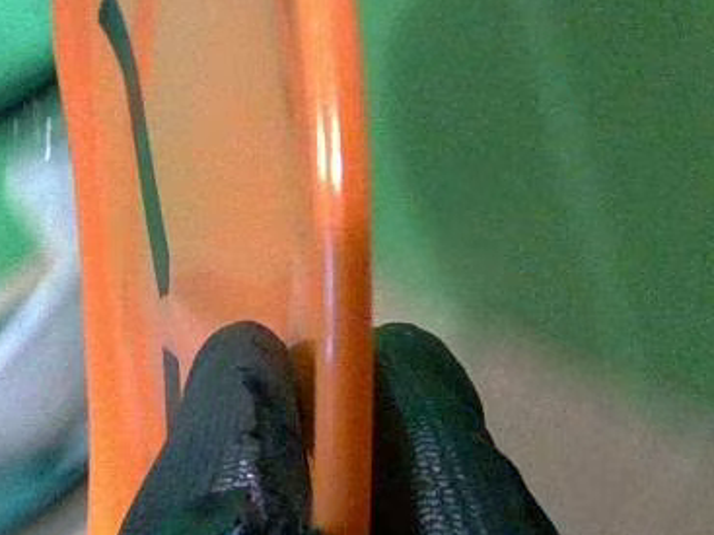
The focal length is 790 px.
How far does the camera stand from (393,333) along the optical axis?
8.3cm

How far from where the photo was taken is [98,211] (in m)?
0.234

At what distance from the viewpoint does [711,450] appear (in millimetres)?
245

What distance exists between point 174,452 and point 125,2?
13.3 cm

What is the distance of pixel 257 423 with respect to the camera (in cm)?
6.6

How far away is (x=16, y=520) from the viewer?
0.340 m

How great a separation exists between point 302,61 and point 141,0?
110mm

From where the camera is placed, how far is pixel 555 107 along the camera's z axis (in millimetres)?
202

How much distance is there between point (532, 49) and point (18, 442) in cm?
26.5

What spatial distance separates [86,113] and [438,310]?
168mm

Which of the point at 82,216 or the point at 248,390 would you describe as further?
the point at 82,216

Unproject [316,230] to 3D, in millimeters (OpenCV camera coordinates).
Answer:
(-3, -3, 64)

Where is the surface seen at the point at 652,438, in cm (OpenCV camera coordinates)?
(9.3, 5.5, 26.2)

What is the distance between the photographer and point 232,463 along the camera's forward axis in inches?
2.45

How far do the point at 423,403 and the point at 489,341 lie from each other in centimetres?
24.8

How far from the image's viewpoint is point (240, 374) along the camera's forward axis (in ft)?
0.240

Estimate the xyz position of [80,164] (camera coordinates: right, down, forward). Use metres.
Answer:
(-0.086, -0.032, 0.238)

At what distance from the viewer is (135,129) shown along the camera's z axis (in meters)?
0.181
